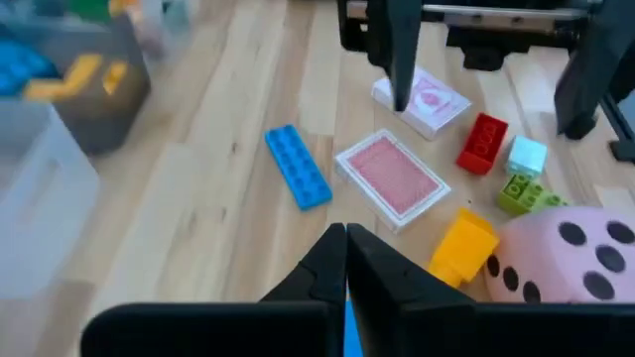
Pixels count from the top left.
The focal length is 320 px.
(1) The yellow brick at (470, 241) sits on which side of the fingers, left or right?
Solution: right
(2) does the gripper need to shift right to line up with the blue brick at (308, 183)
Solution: nope
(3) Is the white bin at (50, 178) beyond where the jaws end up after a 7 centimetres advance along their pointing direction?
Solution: yep
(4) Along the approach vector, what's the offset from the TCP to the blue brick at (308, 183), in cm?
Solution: 18 centimetres
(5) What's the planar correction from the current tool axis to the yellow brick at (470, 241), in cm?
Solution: right by 10 centimetres and down by 7 centimetres
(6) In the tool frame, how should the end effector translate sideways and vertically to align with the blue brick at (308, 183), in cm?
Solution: left by 2 centimetres and down by 5 centimetres
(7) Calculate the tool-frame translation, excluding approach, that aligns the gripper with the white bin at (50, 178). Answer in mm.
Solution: left by 216 millimetres and down by 26 millimetres
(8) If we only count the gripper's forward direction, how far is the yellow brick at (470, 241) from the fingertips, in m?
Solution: 0.11 metres
